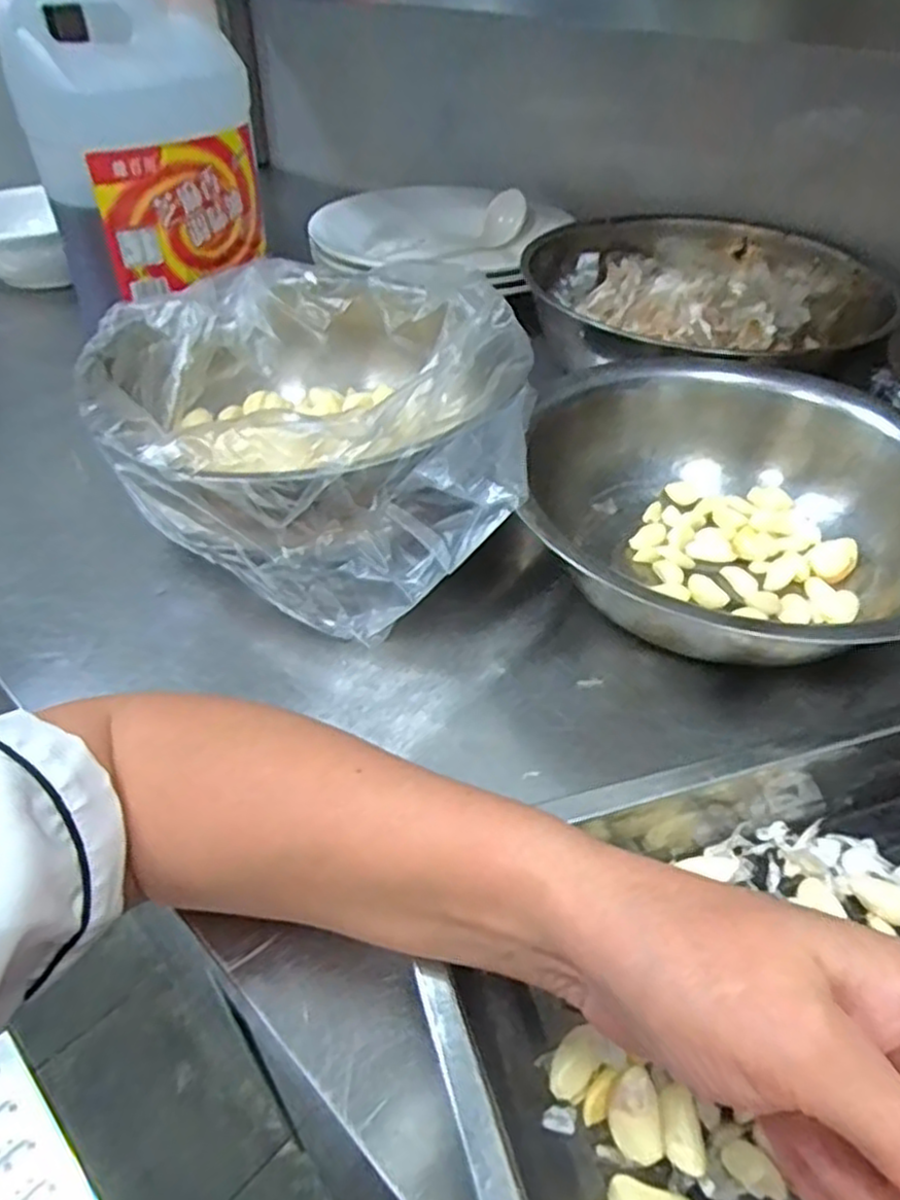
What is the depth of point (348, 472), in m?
0.463
